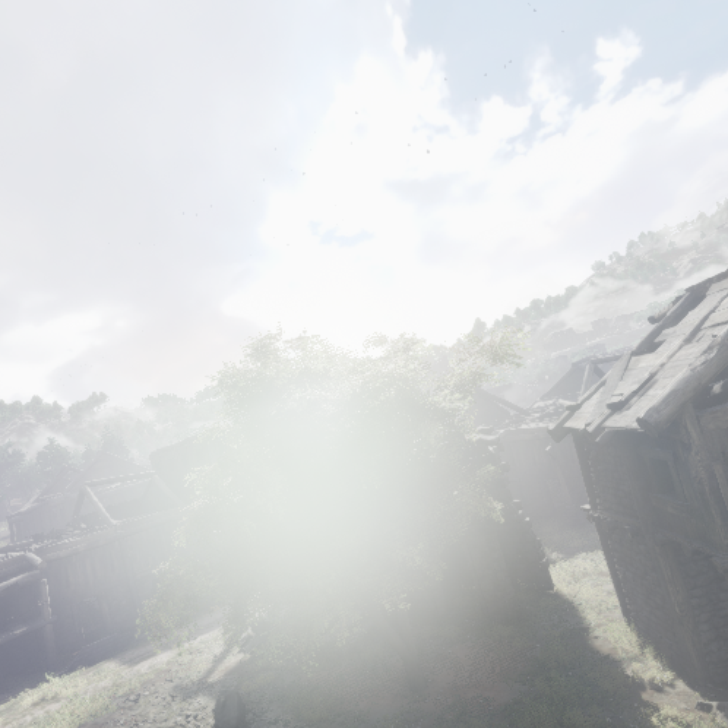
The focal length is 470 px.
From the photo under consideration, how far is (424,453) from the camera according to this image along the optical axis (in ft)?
41.9

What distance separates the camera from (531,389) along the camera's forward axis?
82.4 m

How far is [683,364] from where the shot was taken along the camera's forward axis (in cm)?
1216

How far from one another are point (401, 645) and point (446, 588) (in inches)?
349

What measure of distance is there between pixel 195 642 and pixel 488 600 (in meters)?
13.5

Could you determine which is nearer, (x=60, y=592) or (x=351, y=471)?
(x=351, y=471)

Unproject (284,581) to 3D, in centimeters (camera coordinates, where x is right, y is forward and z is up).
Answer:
(-184, 1035, -490)

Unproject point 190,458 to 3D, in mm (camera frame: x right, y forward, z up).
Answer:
(-13553, 35186, -7382)

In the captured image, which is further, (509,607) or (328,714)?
(509,607)

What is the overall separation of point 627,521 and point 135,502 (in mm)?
33869

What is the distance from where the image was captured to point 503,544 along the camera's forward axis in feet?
67.9

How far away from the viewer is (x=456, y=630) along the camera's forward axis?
56.3 ft

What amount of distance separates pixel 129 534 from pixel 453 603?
1972 cm

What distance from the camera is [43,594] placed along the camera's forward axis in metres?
21.8

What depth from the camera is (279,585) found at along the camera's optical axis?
32.2 ft

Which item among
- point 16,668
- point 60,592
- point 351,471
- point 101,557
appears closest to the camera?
point 351,471

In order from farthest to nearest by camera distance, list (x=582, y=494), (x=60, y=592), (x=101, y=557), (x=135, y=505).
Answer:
(x=135, y=505), (x=582, y=494), (x=101, y=557), (x=60, y=592)

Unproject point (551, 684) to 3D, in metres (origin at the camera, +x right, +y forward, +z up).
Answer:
(5.07, 13.18, -8.82)

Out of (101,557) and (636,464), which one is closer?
(636,464)

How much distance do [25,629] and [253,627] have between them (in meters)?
11.2

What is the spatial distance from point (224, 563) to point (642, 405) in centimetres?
1097

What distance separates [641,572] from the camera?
44.8 ft

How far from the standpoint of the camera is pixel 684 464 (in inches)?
435
